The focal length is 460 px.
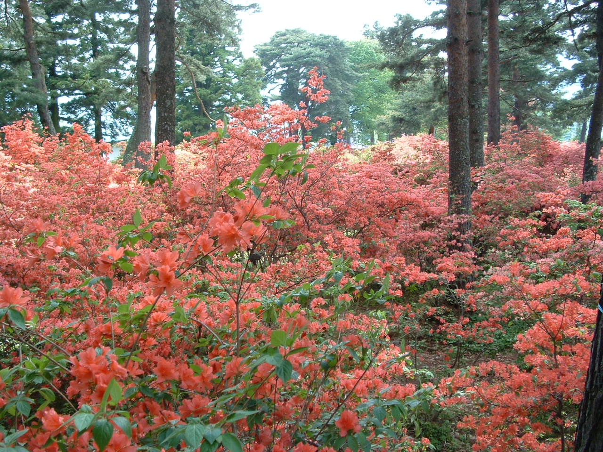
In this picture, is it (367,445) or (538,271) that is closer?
(367,445)

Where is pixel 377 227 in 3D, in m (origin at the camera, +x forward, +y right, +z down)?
(6.05, 0.99, 0.02)

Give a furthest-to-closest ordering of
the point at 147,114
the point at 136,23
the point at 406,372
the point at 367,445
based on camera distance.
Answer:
the point at 136,23 > the point at 147,114 > the point at 406,372 > the point at 367,445

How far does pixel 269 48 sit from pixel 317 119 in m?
29.0

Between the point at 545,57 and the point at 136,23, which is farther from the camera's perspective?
the point at 545,57

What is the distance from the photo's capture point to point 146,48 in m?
12.2

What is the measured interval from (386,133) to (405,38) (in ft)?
35.9

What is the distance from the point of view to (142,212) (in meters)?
5.11

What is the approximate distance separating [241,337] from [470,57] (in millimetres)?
8377

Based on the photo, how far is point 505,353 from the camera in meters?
4.58

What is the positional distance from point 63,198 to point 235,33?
11858 millimetres

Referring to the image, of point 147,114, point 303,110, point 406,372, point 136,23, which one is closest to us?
point 406,372

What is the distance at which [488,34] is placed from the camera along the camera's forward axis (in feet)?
39.6

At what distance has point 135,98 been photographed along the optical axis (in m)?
14.7

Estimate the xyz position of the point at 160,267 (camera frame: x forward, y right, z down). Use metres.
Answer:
(1.29, -0.39, 0.12)

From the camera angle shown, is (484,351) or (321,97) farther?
(321,97)

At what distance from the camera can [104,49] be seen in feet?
71.8

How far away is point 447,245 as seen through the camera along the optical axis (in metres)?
5.50

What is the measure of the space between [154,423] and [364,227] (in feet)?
16.1

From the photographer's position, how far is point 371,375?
6.68ft

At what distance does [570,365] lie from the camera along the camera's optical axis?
2357 mm

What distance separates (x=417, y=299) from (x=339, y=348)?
4268mm

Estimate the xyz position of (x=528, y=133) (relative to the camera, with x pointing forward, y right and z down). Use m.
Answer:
(13.79, 6.77, -2.76)
